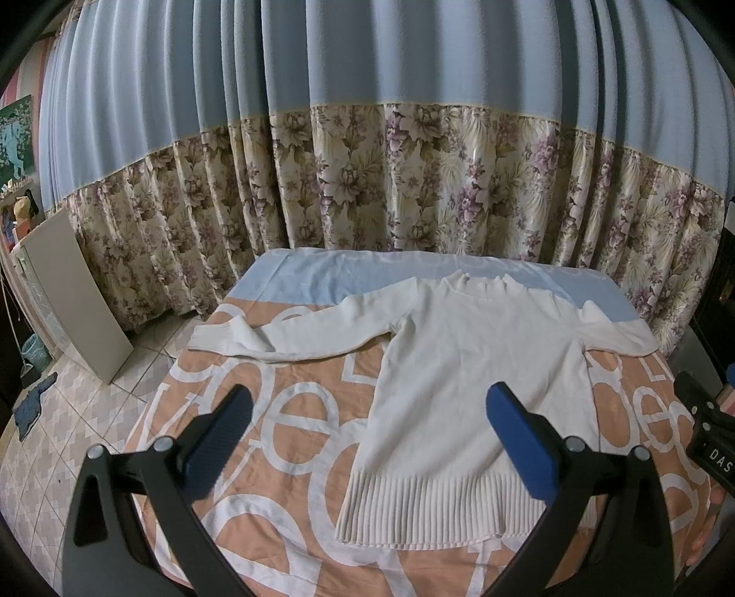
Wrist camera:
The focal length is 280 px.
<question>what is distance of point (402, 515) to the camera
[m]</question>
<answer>0.249 meters</answer>
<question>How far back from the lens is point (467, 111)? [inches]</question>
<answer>23.4 inches</answer>
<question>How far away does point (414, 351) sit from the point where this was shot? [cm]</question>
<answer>45.3 centimeters</answer>
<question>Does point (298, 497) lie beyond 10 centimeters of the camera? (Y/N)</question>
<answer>Y</answer>
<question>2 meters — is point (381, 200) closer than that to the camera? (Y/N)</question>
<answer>Y</answer>
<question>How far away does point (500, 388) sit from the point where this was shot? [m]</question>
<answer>0.101 meters</answer>
